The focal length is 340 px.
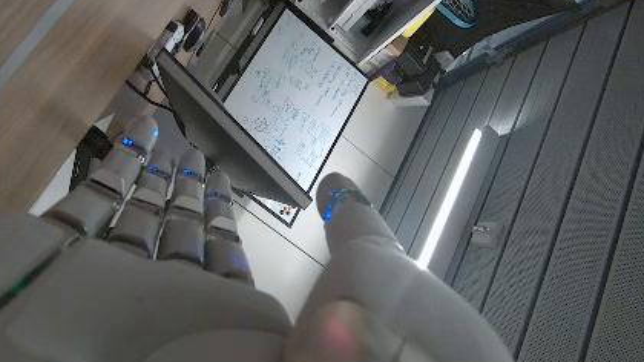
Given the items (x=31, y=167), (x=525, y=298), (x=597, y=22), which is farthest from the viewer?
(x=597, y=22)

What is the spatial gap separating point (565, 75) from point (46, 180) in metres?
2.348

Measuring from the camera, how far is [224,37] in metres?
2.004

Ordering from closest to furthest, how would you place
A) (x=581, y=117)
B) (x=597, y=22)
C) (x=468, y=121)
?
(x=581, y=117)
(x=597, y=22)
(x=468, y=121)

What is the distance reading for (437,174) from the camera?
2.418 metres

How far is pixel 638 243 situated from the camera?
1.389 m

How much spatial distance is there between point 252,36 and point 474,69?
166.9cm

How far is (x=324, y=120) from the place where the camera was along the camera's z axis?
2221 mm

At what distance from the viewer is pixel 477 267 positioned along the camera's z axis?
1.822 m

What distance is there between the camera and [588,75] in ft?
6.395

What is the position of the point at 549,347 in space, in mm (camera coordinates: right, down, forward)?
(775, 543, 1404)

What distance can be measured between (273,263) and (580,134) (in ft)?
5.644

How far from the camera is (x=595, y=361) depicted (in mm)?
1285

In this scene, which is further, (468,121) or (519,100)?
(468,121)

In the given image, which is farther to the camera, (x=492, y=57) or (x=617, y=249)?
(x=492, y=57)

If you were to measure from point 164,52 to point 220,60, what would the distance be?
5.144 ft

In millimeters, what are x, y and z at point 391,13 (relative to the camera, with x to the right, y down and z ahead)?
(412, -985, 2290)

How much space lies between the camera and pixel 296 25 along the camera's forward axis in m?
2.158

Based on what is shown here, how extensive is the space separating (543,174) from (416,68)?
38.06 inches

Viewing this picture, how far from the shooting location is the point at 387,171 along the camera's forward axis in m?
2.721

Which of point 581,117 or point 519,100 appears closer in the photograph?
point 581,117

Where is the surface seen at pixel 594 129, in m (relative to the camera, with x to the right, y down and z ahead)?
(1.138, -0.207, 1.756)

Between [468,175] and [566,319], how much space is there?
80.2 centimetres
